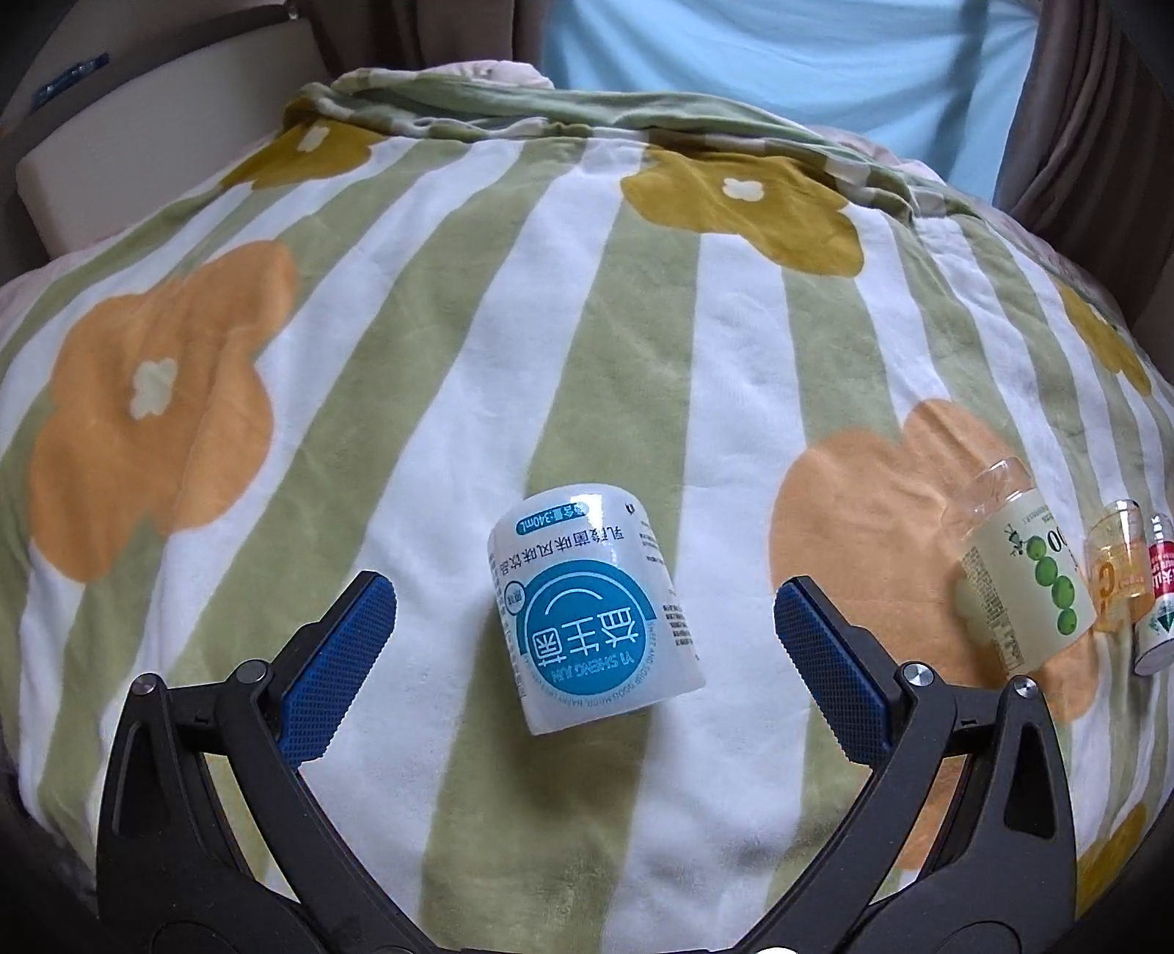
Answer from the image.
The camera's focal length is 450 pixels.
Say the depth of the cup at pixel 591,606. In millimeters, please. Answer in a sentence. The camera is separated from the cup at pixel 591,606 by 125 millimeters.
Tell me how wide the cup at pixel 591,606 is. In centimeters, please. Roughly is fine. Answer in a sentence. A gripper closing on the cup at pixel 591,606 needs an opening of about 6 centimeters.
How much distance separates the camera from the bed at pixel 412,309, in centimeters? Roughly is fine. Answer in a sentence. The bed at pixel 412,309 appears at a camera distance of 28 centimeters.
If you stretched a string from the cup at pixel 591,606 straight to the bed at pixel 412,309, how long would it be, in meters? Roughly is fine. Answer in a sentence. The vector from the cup at pixel 591,606 to the bed at pixel 412,309 has a length of 0.24 meters.
